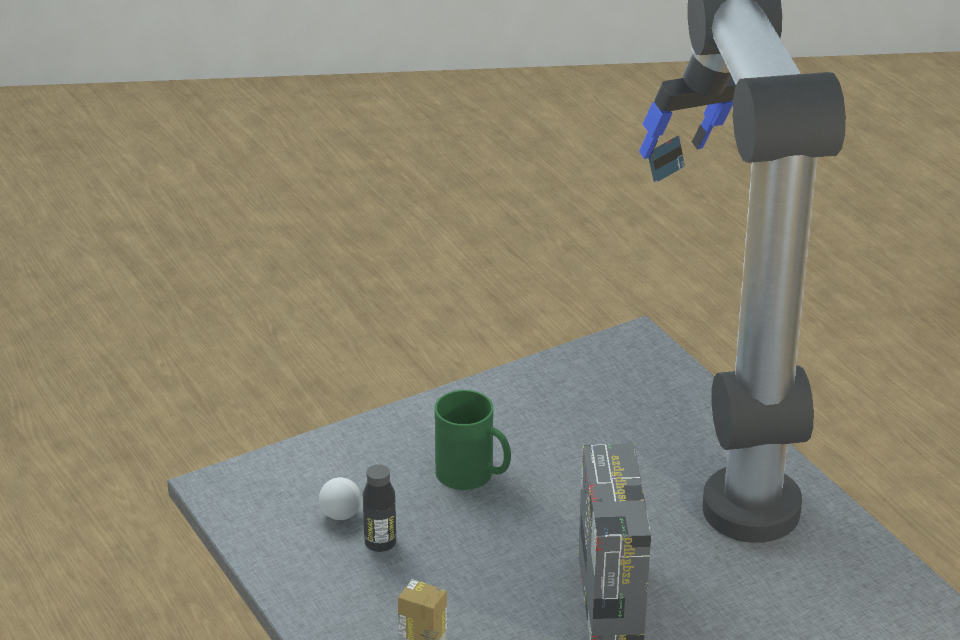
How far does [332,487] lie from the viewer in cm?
273.4

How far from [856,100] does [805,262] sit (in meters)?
2.654

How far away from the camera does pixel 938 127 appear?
16.363ft

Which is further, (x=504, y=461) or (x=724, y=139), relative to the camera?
(x=724, y=139)

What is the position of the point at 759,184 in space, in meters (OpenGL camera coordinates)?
(0.335, 0.162, -2.468)

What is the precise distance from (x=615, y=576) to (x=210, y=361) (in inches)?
73.14

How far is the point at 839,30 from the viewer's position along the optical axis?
17.210ft

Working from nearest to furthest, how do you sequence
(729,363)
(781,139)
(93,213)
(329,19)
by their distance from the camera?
1. (781,139)
2. (729,363)
3. (93,213)
4. (329,19)

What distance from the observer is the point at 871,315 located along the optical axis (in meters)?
4.337

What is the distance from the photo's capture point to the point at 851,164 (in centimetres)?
484.3

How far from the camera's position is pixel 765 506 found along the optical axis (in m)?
2.726

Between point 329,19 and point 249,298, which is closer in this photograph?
point 249,298

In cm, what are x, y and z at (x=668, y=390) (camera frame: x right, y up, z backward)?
(27.4, -10.3, -300.1)

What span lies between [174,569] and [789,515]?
136.6cm

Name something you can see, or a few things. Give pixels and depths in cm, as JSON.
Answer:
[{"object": "mug", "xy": [466, 440], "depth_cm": 276.5}, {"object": "bottle", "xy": [379, 510], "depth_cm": 267.0}]

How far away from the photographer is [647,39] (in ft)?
17.107

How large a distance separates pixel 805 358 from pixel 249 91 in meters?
1.667

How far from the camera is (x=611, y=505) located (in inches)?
98.53
